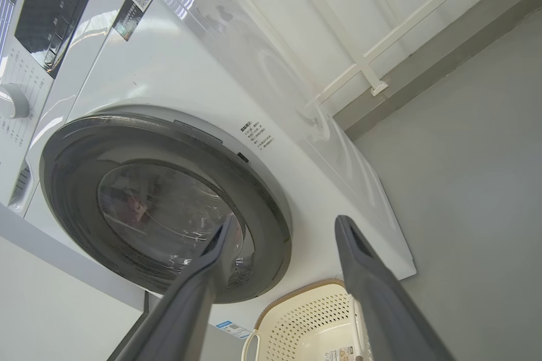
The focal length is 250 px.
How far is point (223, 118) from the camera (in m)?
0.360
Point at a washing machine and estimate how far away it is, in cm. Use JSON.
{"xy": [162, 132], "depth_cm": 32.6}
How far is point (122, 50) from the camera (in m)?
0.322
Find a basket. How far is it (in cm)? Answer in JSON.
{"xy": [310, 326], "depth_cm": 60.8}
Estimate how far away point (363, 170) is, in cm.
65.1
